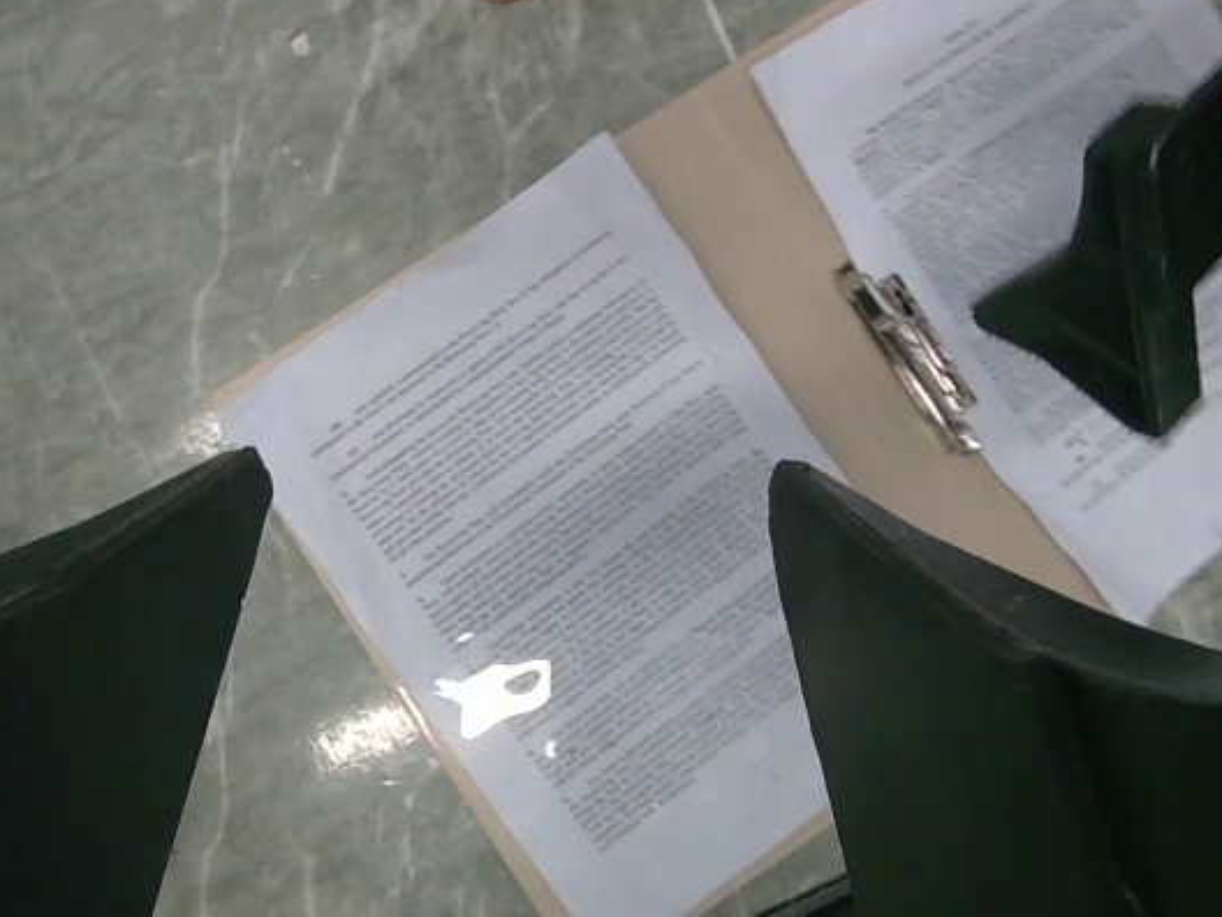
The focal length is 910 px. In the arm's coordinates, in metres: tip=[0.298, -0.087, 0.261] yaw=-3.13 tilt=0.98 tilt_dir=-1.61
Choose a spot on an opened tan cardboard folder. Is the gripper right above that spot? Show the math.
Opened tan cardboard folder: at (737, 188)
Where the gripper would land: (500, 460)
Error right in the image ~ 0.104 m
Error up in the image ~ 0.123 m
Image right, in the arm's axes = (cos(yaw), sin(yaw)) = (cos(-3.13), sin(-3.13)) = (-1.000, -0.012)
Image up, in the arm's axes = (-sin(yaw), cos(yaw)) = (0.012, -1.000)
Move = error right * image right + error up * image up = 0.104 * (-1.000, -0.012) + 0.123 * (0.012, -1.000) = (-0.103, -0.124) m
Goal = tip + move = (0.298, -0.087) + (-0.103, -0.124) = (0.195, -0.211) m
Length of the move = sqrt((-0.103)**2 + (-0.124)**2) = 0.161 m
Lined up (within 0.02 m)? 0.161 >= 0.02, so no
